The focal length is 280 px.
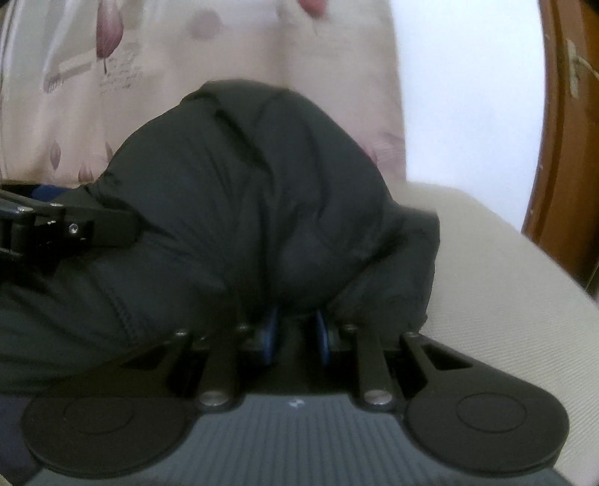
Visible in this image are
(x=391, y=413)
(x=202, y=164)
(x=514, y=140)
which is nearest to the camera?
(x=391, y=413)

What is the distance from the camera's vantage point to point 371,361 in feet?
0.224

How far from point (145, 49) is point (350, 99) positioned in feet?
1.404

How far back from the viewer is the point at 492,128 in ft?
1.571

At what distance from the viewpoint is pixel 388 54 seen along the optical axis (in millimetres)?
413

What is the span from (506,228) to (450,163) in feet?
0.688

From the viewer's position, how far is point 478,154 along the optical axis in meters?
0.512

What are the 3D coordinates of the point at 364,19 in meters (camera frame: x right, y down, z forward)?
(0.130, -0.433, 0.376)

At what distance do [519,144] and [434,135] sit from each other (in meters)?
0.269

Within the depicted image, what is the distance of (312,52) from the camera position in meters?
0.399

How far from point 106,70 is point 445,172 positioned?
2.492 ft

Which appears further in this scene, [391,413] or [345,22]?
[345,22]

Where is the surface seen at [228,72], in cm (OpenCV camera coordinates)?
(-12.9, -34.3, 44.9)

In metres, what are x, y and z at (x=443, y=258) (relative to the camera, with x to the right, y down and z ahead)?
(0.179, 0.011, 0.301)

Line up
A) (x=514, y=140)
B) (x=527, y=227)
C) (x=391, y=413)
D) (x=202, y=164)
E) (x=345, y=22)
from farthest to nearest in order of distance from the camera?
(x=527, y=227) > (x=514, y=140) > (x=345, y=22) > (x=202, y=164) > (x=391, y=413)

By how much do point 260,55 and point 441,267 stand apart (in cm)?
47.6

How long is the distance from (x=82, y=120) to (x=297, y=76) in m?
0.536

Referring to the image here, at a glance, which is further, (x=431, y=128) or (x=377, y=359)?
(x=431, y=128)

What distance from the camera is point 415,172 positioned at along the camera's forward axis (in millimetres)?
547

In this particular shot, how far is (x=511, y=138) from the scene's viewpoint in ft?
1.585

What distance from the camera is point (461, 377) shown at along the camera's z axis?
56mm

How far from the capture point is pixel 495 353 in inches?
6.74

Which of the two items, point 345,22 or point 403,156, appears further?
point 403,156
